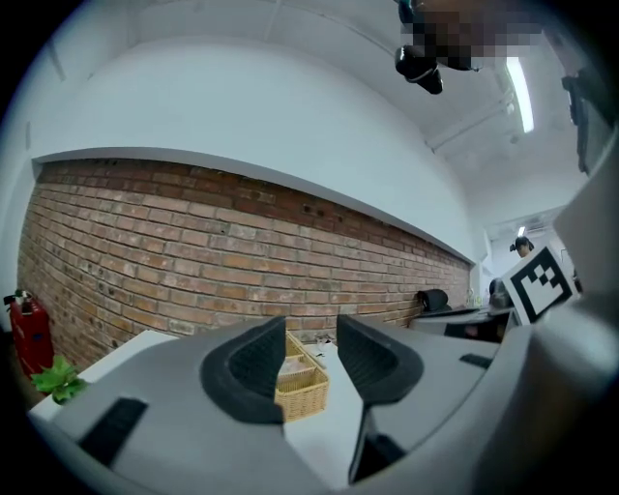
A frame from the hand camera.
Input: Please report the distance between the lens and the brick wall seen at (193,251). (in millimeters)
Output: The brick wall seen at (193,251) sits about 462 mm away.
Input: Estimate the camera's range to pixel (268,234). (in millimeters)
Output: I'd estimate 587 mm.
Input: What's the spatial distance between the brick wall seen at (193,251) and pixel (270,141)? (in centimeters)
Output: It comes to 51.7 cm.
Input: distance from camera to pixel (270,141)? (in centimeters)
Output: 49.3 cm.
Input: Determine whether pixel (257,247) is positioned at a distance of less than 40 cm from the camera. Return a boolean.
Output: false
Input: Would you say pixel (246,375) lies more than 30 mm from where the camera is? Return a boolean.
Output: true
